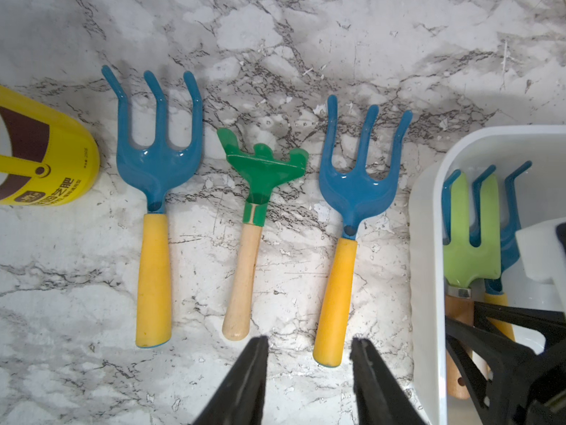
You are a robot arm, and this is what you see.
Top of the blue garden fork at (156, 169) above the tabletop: 0.023m
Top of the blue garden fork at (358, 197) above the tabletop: 0.023m
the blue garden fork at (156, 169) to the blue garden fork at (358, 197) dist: 0.178m
